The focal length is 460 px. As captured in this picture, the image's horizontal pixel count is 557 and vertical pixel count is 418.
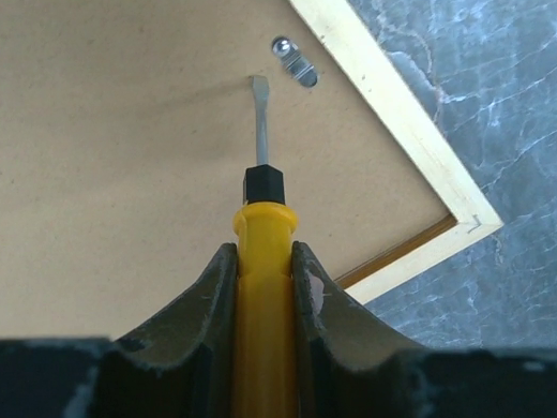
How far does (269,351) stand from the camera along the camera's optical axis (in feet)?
0.34

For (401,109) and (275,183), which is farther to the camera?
(401,109)

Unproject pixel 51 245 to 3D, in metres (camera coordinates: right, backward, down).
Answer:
(-0.109, -0.221, 0.018)

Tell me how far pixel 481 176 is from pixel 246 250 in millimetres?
140

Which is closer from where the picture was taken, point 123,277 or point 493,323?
point 123,277

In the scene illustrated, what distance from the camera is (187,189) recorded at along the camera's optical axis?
20.5 centimetres

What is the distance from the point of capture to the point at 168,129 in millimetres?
189

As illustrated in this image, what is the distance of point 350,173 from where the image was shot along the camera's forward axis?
7.93 inches

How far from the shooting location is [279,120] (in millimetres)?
188

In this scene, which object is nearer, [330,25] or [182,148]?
[330,25]

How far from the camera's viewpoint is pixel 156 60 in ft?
0.57

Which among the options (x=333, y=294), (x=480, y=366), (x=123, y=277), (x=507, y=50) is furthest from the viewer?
(x=123, y=277)

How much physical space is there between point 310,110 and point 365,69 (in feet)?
0.09

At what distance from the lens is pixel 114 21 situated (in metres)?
0.17

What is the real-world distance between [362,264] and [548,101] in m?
0.11

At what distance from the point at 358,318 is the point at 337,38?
4.35 inches

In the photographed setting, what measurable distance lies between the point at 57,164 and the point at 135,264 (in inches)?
2.41

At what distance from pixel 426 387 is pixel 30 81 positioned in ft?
0.62

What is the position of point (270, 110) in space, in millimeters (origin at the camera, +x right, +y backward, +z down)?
(-3, -185, -39)

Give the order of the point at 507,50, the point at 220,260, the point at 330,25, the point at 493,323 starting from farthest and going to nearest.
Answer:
the point at 493,323, the point at 507,50, the point at 330,25, the point at 220,260

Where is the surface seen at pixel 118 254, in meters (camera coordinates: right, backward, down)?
(-0.078, -0.225, 0.022)

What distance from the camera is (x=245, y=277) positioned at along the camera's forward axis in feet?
0.38

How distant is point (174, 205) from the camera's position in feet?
0.69
